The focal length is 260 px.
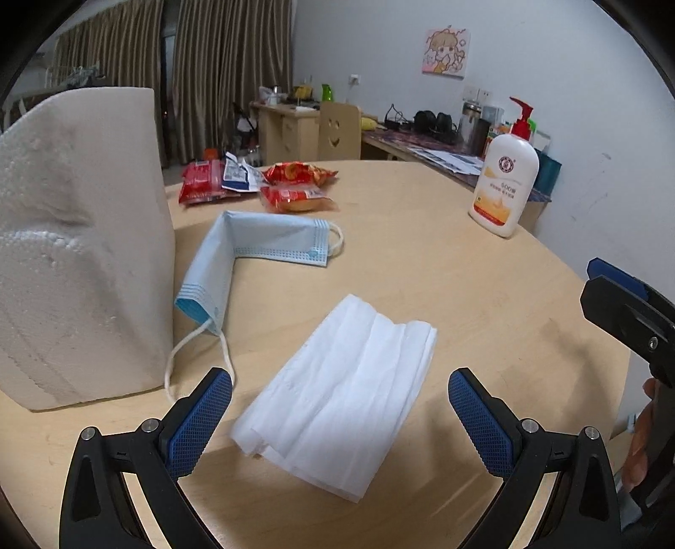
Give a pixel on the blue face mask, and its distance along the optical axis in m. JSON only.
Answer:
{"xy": [252, 245], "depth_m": 0.207}

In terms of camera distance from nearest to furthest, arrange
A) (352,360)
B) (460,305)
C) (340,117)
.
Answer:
(352,360)
(460,305)
(340,117)

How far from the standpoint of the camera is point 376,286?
0.683ft

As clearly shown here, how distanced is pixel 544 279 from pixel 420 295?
0.205 meters

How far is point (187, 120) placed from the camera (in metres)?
2.234

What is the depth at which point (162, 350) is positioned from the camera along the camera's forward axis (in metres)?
0.121

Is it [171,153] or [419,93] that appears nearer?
[419,93]

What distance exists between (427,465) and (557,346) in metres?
0.178

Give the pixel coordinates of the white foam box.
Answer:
(80, 236)

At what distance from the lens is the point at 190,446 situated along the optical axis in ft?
0.209

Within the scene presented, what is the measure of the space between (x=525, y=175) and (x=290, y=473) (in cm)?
38.0

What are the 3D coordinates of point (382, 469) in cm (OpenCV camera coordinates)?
(2.2, 9.0, 11.0)

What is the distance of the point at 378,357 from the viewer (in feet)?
0.504

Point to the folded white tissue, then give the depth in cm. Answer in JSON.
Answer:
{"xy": [341, 392], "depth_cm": 13.3}

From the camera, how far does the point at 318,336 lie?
0.492 ft

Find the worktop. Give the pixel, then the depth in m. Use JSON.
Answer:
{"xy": [443, 270], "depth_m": 0.236}

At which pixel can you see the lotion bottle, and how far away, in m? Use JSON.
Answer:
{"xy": [504, 186], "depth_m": 0.270}

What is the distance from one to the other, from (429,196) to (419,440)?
360 millimetres

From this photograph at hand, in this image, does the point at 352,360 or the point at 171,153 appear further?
the point at 171,153

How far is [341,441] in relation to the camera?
0.382ft

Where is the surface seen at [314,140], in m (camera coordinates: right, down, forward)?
(-0.147, -0.920, 1.364)

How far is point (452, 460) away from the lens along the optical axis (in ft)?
0.370

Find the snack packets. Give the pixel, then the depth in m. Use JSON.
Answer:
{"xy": [257, 183], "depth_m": 0.307}
